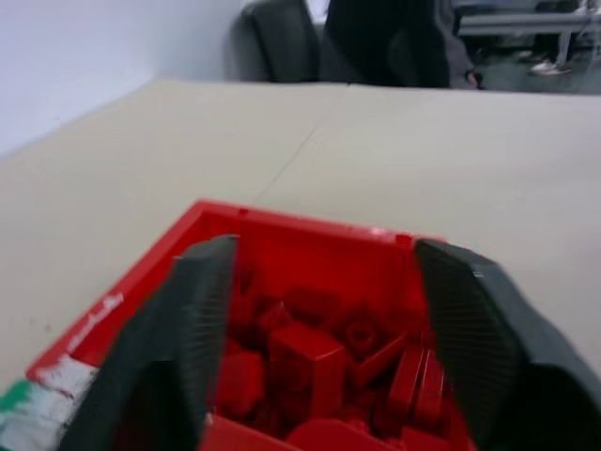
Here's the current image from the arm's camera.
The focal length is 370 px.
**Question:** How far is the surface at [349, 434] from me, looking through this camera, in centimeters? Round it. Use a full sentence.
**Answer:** The estimated depth of the surface at [349, 434] from the camera is 14 cm.

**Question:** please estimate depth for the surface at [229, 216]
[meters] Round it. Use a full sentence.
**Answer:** The z-distance from the camera to the surface at [229, 216] is 0.22 m.

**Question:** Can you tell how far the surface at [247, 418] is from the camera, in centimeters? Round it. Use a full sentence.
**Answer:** The estimated depth of the surface at [247, 418] from the camera is 17 cm.

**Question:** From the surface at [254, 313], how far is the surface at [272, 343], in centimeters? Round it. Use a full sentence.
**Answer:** The segment joining the surface at [254, 313] and the surface at [272, 343] has a length of 3 cm.

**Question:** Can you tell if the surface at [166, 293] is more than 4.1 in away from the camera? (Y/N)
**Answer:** N.

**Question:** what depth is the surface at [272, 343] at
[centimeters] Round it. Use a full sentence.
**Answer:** Relative to the camera, the surface at [272, 343] sits at a depth of 19 cm.

